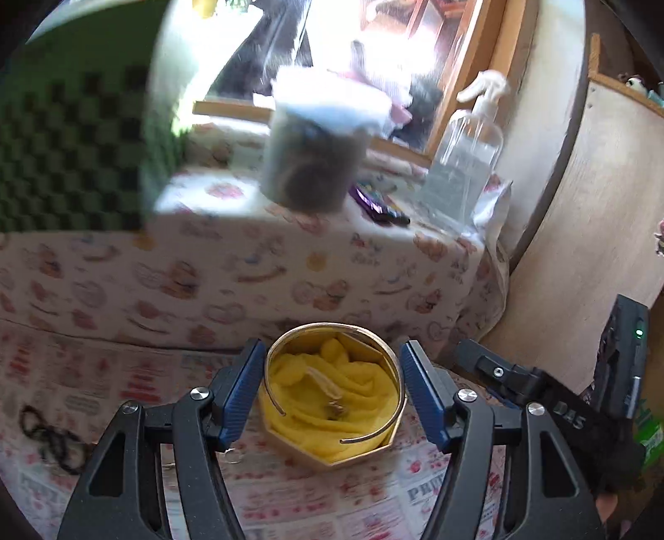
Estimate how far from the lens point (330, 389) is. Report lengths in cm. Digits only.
19.8
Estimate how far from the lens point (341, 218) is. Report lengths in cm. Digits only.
20.6
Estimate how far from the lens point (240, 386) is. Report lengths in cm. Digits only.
8.0
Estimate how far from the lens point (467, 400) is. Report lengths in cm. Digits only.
6.8
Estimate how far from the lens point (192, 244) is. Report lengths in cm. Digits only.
15.8
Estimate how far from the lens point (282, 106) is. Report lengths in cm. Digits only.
15.9
